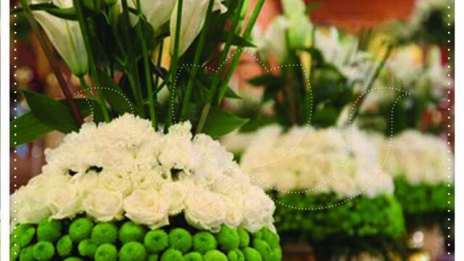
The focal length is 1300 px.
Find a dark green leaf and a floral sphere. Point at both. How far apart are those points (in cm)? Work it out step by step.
Dark green leaf: pixel (51, 112), depth ≈ 183.2 cm
Floral sphere: pixel (140, 181), depth ≈ 169.4 cm
Gap across the image ≈ 16.3 cm
Depth gap = 183.2 - 169.4 = 13.8 cm
Straight-line distance = √(gap across the image² + depth gap²) = √(16.3² + 13.8²) = 21.4 cm
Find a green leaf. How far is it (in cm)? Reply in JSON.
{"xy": [40, 129], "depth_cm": 186.1}
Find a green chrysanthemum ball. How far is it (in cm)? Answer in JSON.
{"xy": [104, 233], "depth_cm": 164.9}
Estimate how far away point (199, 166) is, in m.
1.730
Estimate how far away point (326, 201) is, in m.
2.550
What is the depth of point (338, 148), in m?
2.609
